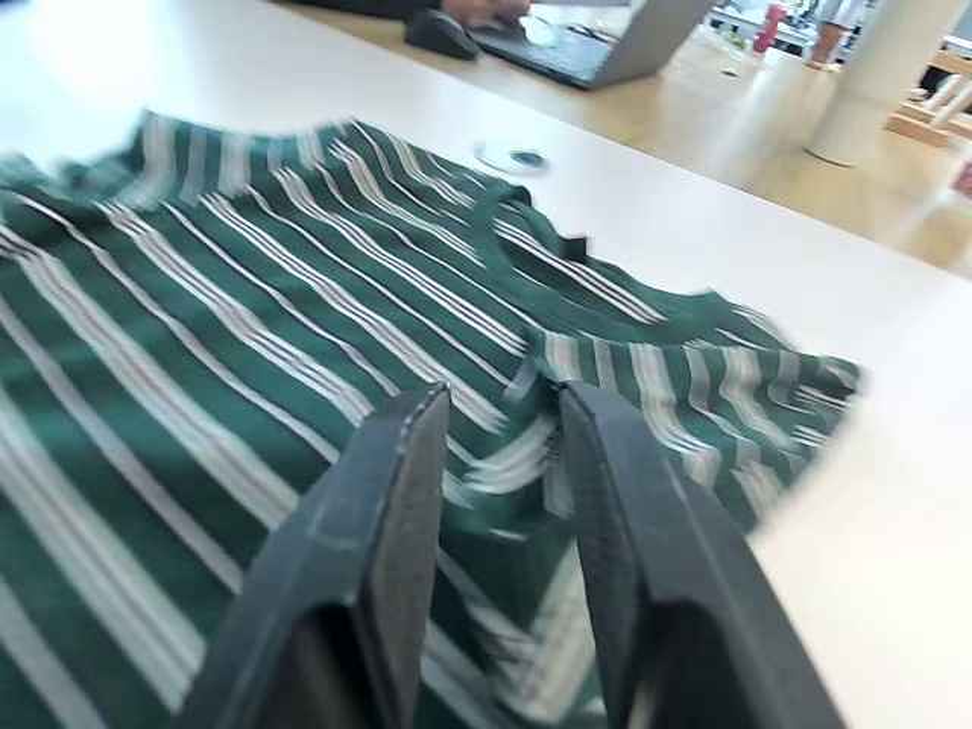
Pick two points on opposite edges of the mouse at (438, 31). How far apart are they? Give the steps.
Real size ≈ 8.3 cm
Edges: (407, 23), (475, 42)
Apparent size = sqrt((475 - 407)^2 + (42 - 23)^2) = 71 px
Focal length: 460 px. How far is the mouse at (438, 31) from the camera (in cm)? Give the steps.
Depth = focal length * real size / apparent size = 460 * 8.3 / 71 = 53.8 cm
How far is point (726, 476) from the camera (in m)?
0.17
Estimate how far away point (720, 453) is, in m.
0.17
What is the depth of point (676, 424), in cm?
17.9
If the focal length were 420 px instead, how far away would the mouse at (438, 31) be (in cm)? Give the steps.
Depth = focal length * real size / apparent size = 420 * 8.3 / 71 = 49.1 cm
